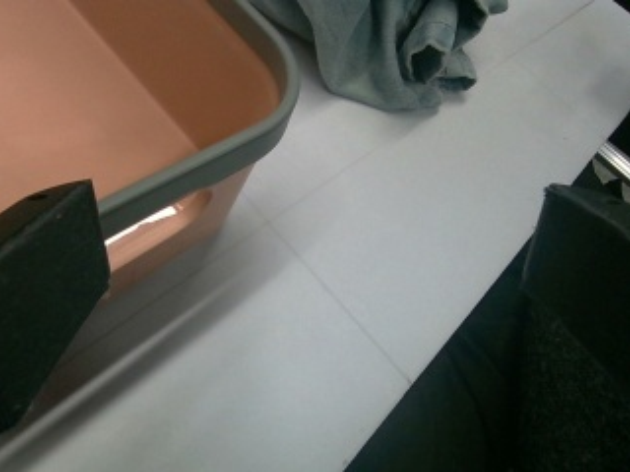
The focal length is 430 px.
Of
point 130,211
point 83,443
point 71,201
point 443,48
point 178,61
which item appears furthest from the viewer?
point 443,48

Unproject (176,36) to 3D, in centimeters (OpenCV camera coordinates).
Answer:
(-6.5, -9.3, 19.4)

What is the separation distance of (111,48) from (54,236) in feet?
0.70

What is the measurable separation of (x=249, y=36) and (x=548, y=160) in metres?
0.27

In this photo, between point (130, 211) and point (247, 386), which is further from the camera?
point (247, 386)

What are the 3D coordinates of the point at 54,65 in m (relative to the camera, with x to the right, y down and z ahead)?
(-0.142, -0.093, 0.222)

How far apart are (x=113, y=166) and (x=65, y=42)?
8.8cm

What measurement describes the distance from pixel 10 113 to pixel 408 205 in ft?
0.72

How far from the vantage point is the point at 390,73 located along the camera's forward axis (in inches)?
10.94

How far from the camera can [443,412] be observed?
0.26 m

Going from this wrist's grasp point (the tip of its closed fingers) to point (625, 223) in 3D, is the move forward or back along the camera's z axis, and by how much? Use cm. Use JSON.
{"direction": "back", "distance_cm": 3.5}

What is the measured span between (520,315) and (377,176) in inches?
5.02

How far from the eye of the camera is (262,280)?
0.21m

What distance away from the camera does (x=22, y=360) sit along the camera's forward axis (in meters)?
0.06

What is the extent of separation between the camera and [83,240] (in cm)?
7.7

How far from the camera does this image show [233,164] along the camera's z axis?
5.27 inches

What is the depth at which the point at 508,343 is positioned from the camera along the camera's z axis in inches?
10.85

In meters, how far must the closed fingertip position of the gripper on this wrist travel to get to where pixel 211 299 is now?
0.10

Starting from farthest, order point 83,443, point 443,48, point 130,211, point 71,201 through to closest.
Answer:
point 443,48 → point 83,443 → point 130,211 → point 71,201

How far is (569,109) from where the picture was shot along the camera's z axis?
380mm

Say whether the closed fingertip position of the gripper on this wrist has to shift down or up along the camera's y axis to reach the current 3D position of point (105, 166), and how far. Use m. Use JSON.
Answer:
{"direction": "up", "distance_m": 0.030}

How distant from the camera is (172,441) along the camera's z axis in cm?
16.2

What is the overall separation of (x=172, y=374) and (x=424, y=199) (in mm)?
177

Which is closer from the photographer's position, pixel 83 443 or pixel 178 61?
pixel 83 443

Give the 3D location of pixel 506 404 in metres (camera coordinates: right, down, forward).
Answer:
(0.118, 0.104, 0.271)

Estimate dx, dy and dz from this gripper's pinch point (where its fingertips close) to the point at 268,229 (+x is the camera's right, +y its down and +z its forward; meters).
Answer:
(-0.022, 0.001, 0.113)

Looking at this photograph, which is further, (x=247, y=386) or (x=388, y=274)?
(x=388, y=274)
